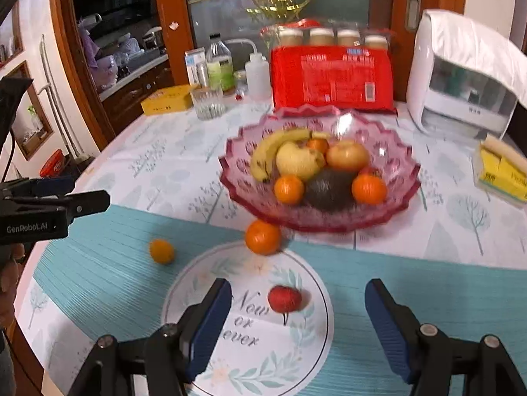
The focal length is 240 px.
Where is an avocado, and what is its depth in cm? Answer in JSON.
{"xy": [328, 191], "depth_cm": 29.6}
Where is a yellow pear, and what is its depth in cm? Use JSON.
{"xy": [302, 162], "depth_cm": 31.7}
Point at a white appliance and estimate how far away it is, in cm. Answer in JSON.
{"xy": [468, 76], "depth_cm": 33.0}
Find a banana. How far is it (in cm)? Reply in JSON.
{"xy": [261, 164], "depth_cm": 31.4}
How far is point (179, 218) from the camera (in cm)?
33.3
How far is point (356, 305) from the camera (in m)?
0.25
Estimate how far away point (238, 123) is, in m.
0.50
